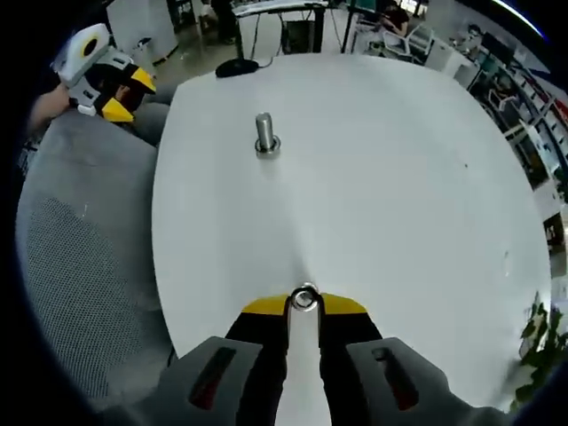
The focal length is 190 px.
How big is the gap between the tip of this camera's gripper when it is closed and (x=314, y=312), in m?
0.077

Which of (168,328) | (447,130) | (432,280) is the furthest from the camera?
(447,130)

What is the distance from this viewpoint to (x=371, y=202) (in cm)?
23.2

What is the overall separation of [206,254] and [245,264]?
0.168ft

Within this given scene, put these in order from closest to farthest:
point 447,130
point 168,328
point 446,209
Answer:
point 168,328
point 446,209
point 447,130

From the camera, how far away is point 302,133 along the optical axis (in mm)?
273

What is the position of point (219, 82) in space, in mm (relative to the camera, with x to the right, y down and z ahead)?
(-189, -308, 342)

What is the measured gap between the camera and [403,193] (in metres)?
0.240

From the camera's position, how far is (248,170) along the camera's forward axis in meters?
0.245

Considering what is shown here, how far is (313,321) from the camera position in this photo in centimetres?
17.8

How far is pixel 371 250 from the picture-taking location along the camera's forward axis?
20.9 cm

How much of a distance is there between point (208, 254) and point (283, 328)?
16.6cm

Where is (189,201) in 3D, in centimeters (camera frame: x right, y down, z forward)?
(-15.0, -1.4, 22.6)

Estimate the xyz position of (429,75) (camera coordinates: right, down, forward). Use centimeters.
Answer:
(51.0, -53.3, 45.0)

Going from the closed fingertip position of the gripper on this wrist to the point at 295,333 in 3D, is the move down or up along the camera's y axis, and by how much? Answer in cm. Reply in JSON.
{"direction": "down", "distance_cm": 7.6}

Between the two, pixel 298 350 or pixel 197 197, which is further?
pixel 197 197

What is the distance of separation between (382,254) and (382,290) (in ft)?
0.146

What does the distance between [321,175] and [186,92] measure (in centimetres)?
40.7

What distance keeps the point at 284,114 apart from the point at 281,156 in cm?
9.7

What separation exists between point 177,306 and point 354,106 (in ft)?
1.414

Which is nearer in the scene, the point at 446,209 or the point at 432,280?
the point at 432,280

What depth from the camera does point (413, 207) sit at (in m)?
0.232

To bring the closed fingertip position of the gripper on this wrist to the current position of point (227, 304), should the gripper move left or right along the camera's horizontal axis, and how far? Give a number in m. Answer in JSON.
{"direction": "left", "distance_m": 0.091}

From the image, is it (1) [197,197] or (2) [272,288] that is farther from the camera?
(1) [197,197]

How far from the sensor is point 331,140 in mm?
269

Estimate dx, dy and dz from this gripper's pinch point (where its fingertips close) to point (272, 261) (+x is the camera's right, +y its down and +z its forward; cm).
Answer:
(-4.1, 0.0, 7.4)

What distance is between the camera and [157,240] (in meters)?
0.203
